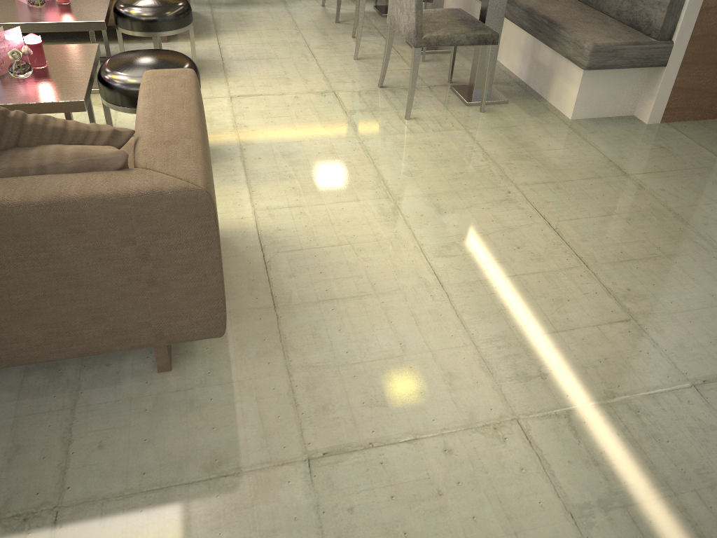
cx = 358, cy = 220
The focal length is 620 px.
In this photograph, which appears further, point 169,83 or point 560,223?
point 560,223

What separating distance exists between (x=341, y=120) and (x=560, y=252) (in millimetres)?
1390

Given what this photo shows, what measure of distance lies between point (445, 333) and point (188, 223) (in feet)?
3.00

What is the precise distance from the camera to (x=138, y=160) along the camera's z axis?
1559 millimetres

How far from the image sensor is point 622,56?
10.2 ft

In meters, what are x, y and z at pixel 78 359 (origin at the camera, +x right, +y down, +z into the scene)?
(-0.82, 0.41, 1.81)

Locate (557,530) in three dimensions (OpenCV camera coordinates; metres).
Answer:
(0.47, 0.73, 1.45)

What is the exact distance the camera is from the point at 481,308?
208cm

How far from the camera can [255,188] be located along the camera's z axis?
2.65 m

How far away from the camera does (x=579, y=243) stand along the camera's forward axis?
7.97 feet

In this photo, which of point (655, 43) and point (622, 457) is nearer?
point (622, 457)

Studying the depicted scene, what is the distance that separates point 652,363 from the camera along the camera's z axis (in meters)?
1.91

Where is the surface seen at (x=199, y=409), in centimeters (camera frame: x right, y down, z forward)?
(-43, 52, 169)

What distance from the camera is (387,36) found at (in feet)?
11.4

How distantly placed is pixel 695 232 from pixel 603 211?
0.36 metres

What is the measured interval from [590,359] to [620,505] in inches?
19.3

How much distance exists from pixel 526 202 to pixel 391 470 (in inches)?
57.3

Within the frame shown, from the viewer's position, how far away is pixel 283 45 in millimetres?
4197

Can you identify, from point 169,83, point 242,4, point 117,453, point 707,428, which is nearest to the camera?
point 117,453

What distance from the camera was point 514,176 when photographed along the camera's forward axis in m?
2.85

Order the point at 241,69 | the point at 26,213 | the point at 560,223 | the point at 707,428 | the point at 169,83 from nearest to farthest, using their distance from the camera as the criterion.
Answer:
1. the point at 26,213
2. the point at 707,428
3. the point at 169,83
4. the point at 560,223
5. the point at 241,69

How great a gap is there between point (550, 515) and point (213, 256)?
1.03m

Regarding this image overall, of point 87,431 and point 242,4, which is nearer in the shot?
point 87,431
